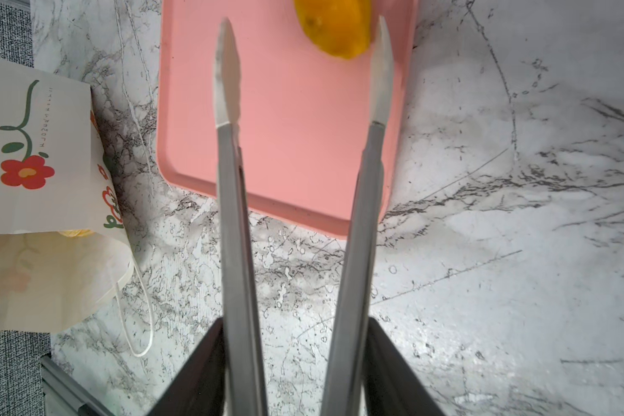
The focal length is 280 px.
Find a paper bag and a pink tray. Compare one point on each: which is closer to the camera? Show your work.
Paper bag: pixel (6, 174), depth ≈ 27.9 cm
Pink tray: pixel (305, 91), depth ≈ 23.0 cm
Comparison: 23.0 < 27.9
Closer: pink tray
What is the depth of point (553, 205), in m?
0.152
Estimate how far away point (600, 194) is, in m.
0.143
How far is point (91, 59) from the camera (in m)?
0.435
